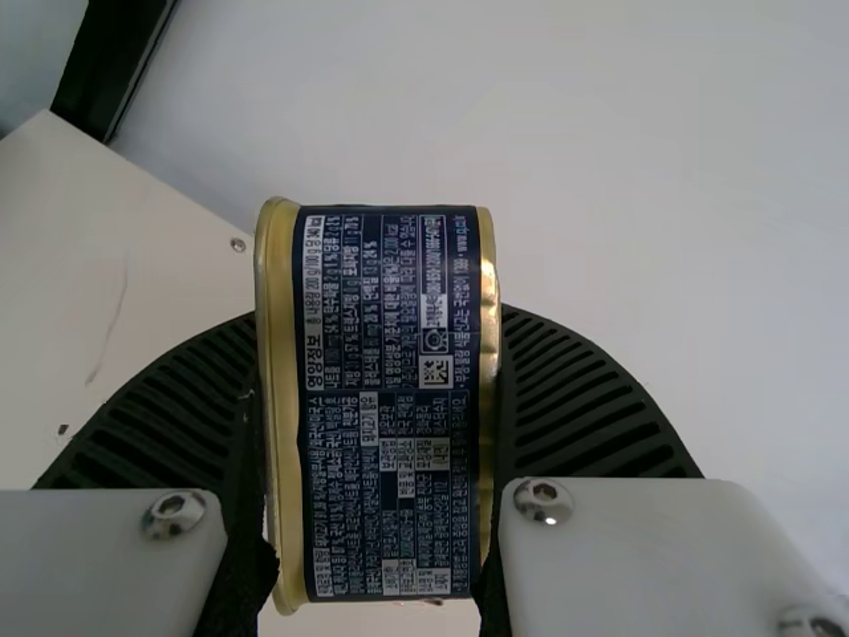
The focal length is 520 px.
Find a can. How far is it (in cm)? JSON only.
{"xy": [386, 413], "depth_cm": 10.5}
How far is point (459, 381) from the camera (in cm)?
10.5
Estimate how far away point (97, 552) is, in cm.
6.0
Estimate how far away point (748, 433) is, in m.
0.65
